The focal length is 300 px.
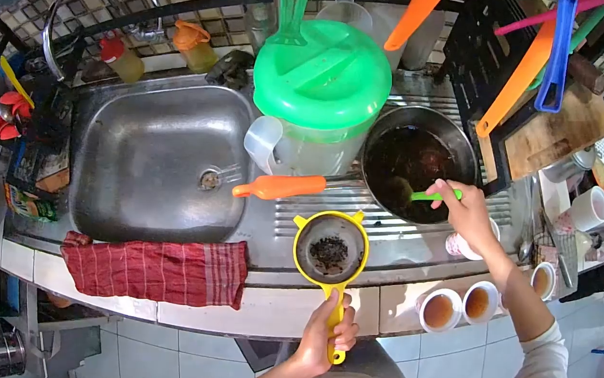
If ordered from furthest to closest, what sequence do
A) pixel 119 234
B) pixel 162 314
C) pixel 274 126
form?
pixel 119 234 → pixel 162 314 → pixel 274 126

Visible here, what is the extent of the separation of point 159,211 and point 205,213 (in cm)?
13.7

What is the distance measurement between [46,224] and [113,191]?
0.726 ft

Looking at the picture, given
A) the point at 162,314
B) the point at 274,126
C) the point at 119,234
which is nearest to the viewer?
the point at 274,126

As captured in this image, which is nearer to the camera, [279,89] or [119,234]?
[279,89]

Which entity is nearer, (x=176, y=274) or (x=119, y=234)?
(x=176, y=274)

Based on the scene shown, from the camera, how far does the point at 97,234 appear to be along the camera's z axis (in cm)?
65.8

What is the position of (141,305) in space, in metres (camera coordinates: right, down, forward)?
(-0.301, 0.228, 0.471)

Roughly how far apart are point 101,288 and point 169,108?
0.48 metres

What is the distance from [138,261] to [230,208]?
0.24m

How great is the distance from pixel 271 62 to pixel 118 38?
0.50 metres

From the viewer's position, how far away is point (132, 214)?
68.2 centimetres

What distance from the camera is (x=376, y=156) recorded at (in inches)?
19.56

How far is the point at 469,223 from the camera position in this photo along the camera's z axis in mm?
338

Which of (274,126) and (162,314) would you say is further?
(162,314)

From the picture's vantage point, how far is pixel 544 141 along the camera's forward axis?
319 mm

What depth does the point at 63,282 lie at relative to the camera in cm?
47.1

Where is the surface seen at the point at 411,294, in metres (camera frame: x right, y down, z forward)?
(0.192, 0.186, 0.468)

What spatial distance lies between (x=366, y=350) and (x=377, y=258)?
0.918ft

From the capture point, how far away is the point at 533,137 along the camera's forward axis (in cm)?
33.8

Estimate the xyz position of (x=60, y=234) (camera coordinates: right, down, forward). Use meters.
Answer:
(-0.559, 0.120, 0.510)

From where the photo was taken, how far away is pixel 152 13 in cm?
48.5

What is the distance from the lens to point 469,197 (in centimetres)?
35.1
